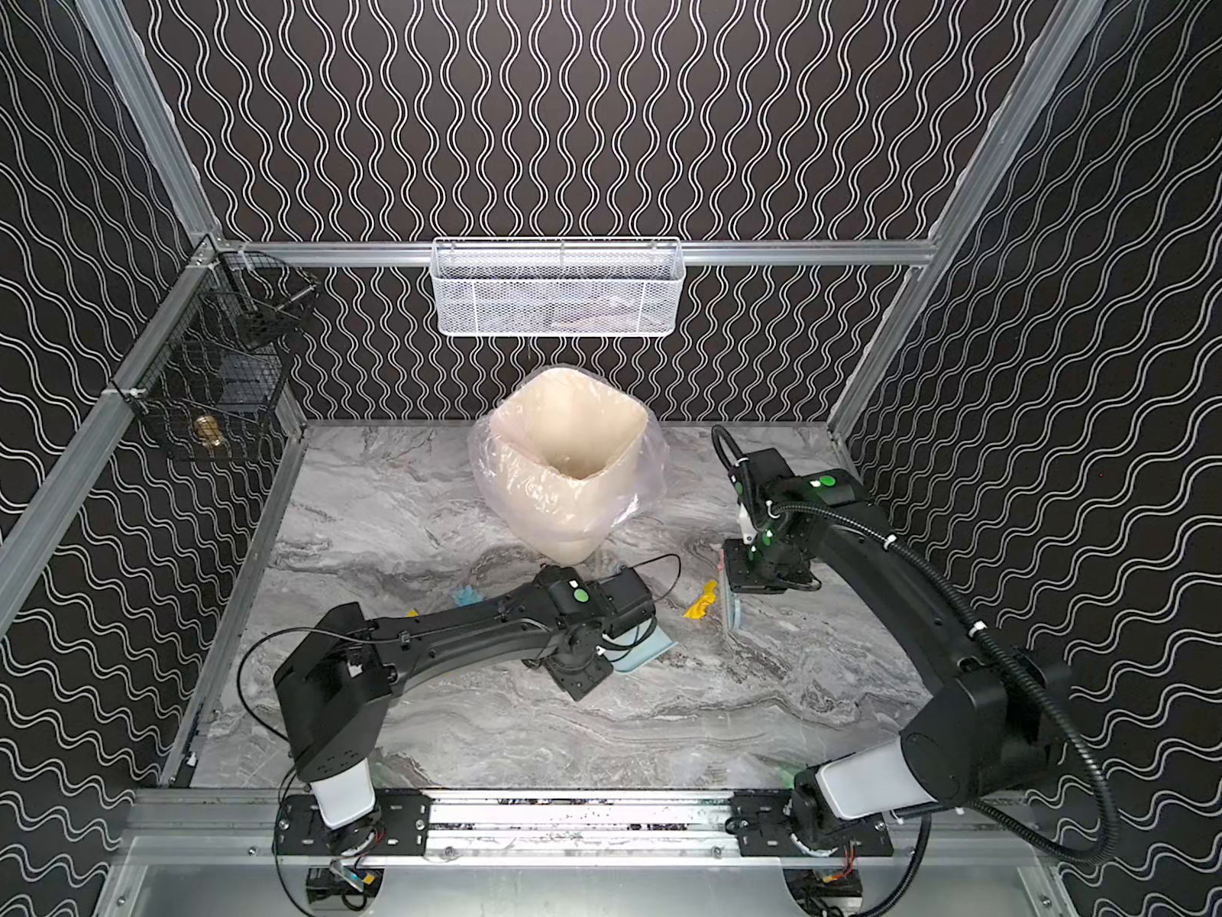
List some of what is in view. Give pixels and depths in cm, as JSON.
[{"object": "black wire basket", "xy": [212, 375], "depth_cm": 94.1}, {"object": "white wire mesh basket", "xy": [543, 288], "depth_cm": 104.4}, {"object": "aluminium right frame post", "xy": [1053, 51], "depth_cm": 72.2}, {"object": "aluminium corner frame post", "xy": [131, 63], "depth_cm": 73.3}]
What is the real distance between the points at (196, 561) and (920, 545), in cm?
120.9
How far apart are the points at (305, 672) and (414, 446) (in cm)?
77.0
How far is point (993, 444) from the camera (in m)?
0.83
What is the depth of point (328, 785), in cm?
55.7
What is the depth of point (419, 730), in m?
0.85
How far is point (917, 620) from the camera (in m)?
0.47
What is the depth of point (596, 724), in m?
0.84
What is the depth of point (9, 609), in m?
0.55
